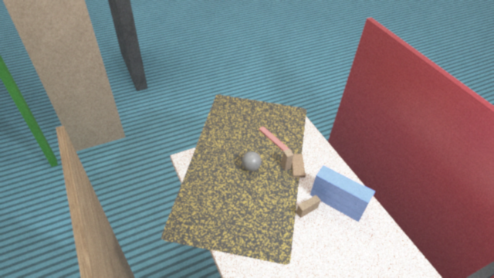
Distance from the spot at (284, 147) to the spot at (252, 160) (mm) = 168
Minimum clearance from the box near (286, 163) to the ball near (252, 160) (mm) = 72
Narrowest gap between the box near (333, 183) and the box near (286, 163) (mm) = 105
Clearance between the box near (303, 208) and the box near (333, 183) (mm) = 19
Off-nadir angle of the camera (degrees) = 43
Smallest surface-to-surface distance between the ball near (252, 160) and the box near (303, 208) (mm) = 190
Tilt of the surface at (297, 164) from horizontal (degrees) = 0
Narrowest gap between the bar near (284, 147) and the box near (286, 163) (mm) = 35
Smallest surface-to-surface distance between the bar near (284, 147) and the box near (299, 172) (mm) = 11
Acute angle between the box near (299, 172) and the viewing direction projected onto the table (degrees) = 3
